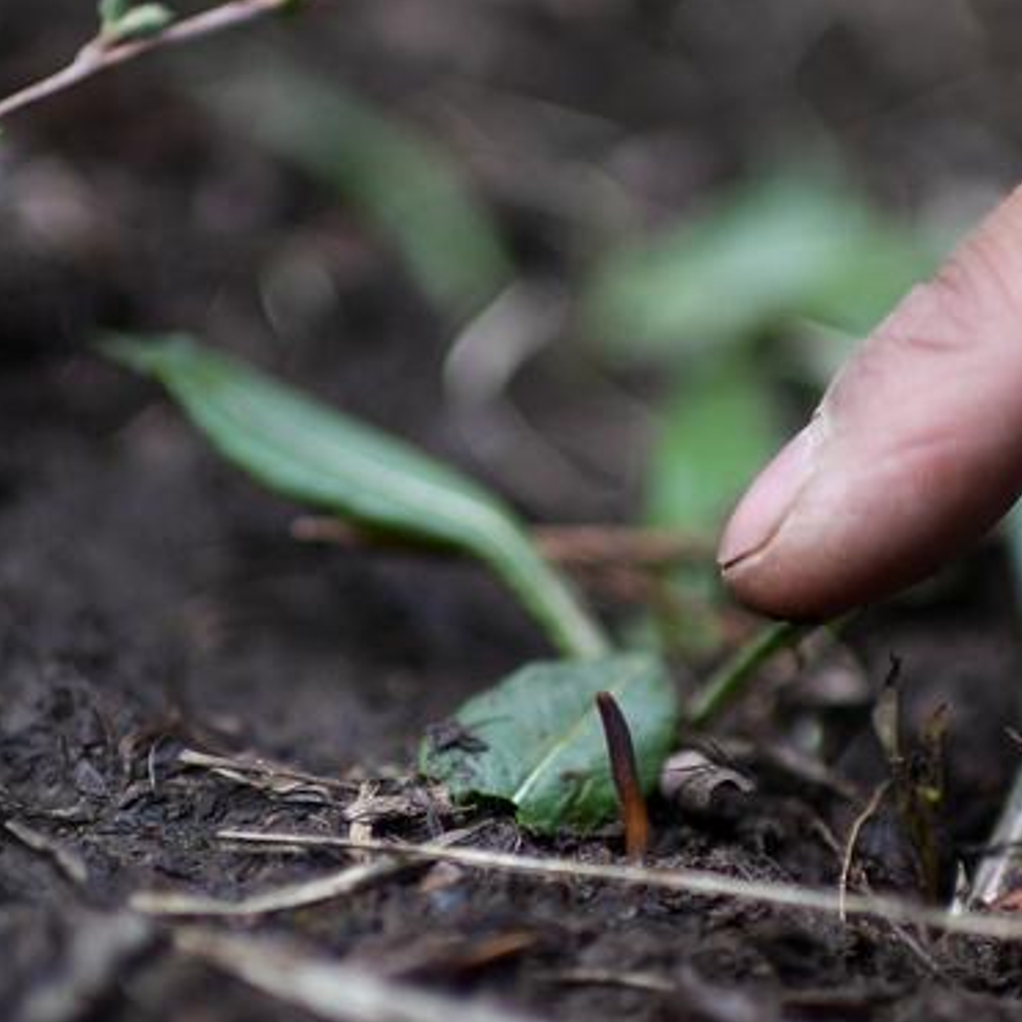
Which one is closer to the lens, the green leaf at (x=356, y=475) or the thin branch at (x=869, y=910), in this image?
Looks like the thin branch.
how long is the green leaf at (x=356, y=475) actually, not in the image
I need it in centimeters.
Looks like 4.9 centimeters.
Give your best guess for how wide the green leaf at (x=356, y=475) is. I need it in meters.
I'd say 0.008 meters.
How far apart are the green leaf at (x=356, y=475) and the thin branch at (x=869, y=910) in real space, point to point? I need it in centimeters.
7.5 centimeters
